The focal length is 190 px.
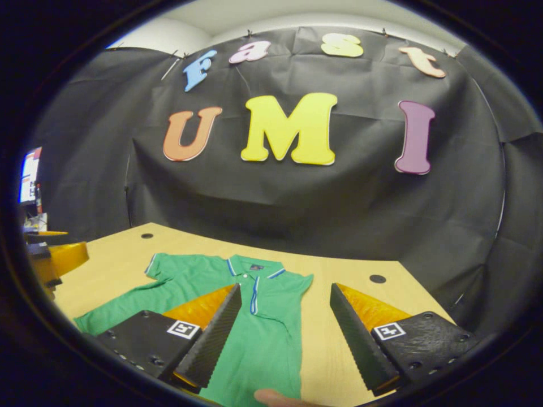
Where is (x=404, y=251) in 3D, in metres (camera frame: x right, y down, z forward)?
(0.485, 0.201, 0.510)

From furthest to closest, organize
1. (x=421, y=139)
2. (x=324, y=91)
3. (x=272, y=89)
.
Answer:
(x=272, y=89), (x=324, y=91), (x=421, y=139)

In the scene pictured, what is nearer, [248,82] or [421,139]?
[421,139]

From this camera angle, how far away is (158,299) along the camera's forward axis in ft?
0.898

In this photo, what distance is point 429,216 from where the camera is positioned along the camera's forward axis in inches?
17.56

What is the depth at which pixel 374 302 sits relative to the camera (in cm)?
9.3

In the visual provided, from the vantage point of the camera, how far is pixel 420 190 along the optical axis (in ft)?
1.483

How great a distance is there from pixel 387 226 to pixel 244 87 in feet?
2.752

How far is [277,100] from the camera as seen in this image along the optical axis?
57.6 centimetres

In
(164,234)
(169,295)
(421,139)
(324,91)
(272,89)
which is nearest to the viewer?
(169,295)

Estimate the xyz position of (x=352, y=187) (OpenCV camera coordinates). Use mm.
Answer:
(262, -59, 541)

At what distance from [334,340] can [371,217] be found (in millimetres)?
457

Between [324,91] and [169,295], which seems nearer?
[169,295]

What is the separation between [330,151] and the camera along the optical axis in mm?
539

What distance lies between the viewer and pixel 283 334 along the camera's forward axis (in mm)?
241

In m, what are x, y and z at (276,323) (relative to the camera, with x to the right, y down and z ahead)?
(0.003, 0.256, 0.271)

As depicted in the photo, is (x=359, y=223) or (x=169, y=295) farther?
(x=359, y=223)

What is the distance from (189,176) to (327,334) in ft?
2.513

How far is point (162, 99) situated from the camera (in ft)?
2.374

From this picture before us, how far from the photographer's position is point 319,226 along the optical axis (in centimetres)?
61.2

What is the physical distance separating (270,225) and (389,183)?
458 millimetres

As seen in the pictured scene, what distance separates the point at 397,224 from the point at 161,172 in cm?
102.4

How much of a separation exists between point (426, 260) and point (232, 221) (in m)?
0.781
